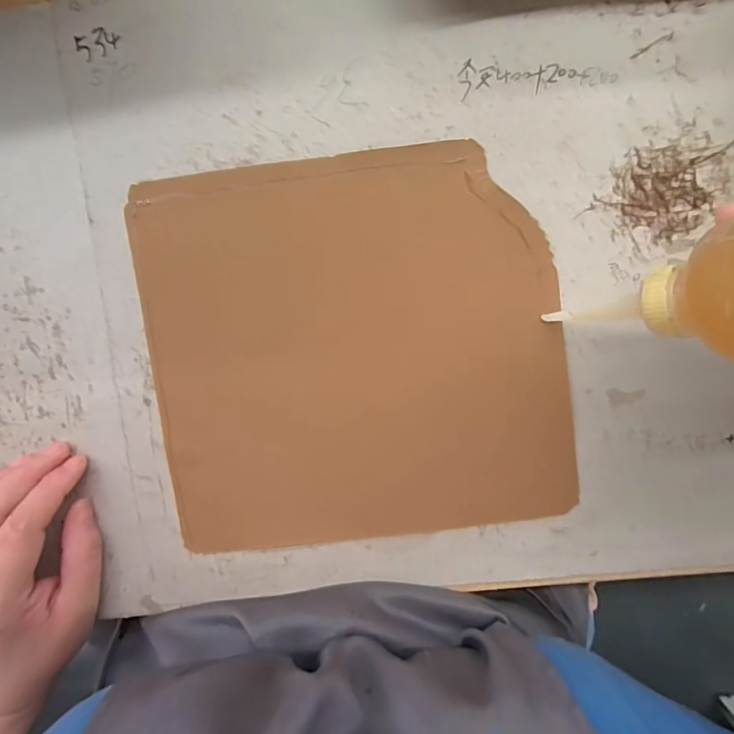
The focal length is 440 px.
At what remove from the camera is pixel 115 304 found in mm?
258

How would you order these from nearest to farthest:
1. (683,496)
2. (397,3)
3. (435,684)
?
1. (435,684)
2. (397,3)
3. (683,496)

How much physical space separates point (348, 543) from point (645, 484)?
0.176 m

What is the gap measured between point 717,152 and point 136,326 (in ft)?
1.105

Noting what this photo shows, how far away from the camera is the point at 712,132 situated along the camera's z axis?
235mm

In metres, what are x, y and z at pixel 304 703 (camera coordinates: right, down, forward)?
(-0.025, 0.131, 0.181)

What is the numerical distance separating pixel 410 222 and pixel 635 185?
0.402 feet

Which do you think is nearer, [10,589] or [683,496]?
[10,589]

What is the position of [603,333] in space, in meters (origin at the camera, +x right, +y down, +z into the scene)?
(0.132, -0.019, 0.251)

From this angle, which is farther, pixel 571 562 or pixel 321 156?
pixel 571 562

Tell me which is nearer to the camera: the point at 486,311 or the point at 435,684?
the point at 435,684

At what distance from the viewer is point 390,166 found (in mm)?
241

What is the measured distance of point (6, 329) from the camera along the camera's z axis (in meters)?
0.263

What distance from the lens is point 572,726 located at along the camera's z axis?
0.186 metres

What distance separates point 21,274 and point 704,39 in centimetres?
40.0

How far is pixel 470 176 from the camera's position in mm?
240

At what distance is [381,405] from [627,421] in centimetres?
14.0

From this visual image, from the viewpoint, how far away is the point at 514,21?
0.746 feet

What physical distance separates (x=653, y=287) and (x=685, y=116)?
12.4cm

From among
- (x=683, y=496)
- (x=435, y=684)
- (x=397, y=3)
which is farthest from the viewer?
(x=683, y=496)

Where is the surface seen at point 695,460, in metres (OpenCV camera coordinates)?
(0.187, 0.053, 0.261)

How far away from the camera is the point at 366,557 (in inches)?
10.80

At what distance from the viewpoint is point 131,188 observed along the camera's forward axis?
0.247 metres
